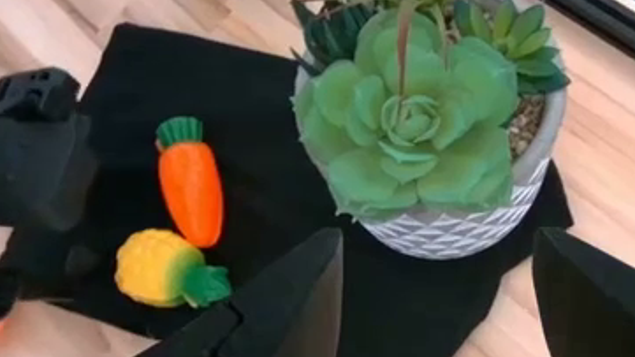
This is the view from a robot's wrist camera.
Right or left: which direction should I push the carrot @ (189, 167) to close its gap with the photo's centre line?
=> right
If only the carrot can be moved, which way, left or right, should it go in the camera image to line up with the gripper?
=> right
